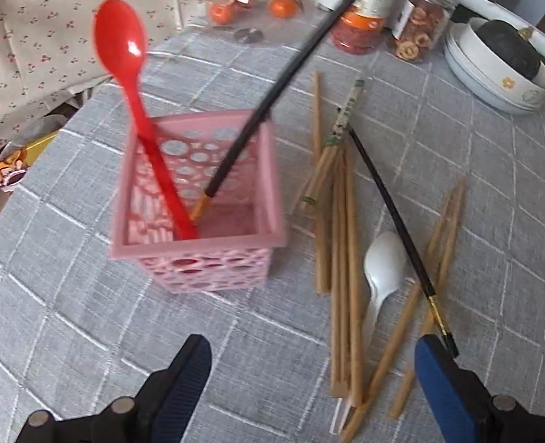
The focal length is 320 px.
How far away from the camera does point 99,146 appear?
0.27m

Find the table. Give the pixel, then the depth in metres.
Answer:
(498, 137), 0.318 metres

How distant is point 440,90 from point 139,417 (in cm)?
42.5

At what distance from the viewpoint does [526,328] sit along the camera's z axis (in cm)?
21.7

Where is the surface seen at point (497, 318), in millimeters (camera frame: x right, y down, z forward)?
(197, 82, 221)

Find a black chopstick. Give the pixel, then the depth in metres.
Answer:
[274,96], 0.145 metres

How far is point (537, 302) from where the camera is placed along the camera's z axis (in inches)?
9.02

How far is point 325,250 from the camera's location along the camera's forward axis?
0.23 metres

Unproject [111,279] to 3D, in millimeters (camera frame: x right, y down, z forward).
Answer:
(-121, 40, 215)

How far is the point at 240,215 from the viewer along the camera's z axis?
240mm

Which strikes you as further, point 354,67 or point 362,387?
point 354,67

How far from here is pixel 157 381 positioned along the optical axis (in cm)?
7.9

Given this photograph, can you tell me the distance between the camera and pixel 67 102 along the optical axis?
0.50 m

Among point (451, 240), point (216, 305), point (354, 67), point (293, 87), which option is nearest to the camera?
point (216, 305)

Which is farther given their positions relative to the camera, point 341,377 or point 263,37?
point 263,37

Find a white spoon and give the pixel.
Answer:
(383, 262)

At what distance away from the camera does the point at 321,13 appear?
39.0 centimetres

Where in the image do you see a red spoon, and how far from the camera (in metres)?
[121, 41], 0.127 metres

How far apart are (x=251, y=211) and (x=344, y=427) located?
17.1 centimetres

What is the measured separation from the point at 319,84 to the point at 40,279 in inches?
12.64

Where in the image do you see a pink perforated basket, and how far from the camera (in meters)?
(201, 252), 0.132 meters

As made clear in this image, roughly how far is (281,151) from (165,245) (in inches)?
6.61
